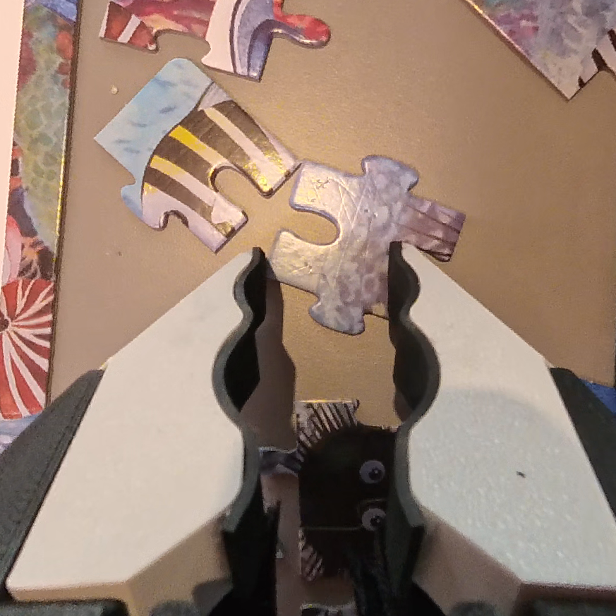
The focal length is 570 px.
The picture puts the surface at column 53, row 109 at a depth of 16.1 centimetres.
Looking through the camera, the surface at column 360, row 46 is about 15.7 centimetres away.
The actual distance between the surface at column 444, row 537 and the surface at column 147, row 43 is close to 15.1 centimetres.
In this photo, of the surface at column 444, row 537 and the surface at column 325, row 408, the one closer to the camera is the surface at column 444, row 537.
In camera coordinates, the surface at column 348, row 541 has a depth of 14.9 centimetres.
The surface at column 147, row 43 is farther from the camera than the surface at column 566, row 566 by 9.8 centimetres.
